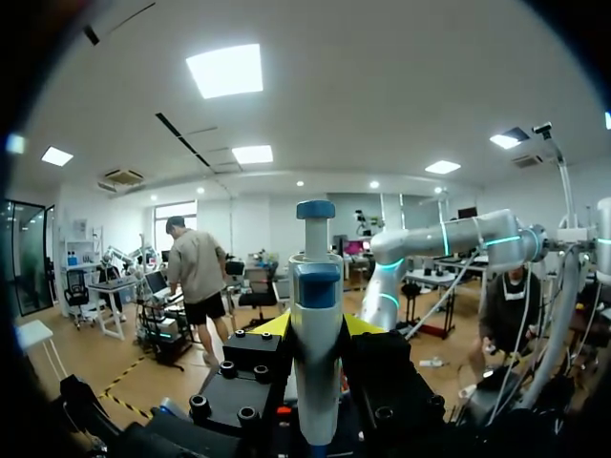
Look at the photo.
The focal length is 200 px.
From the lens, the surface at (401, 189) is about 5.3 meters away.
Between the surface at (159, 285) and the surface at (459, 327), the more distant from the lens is the surface at (459, 327).
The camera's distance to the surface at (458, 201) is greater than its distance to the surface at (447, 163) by 2.0 meters.
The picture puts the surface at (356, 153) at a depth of 3.2 meters.
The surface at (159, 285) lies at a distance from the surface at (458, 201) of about 7.5 meters.
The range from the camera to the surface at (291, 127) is 2.3 meters.
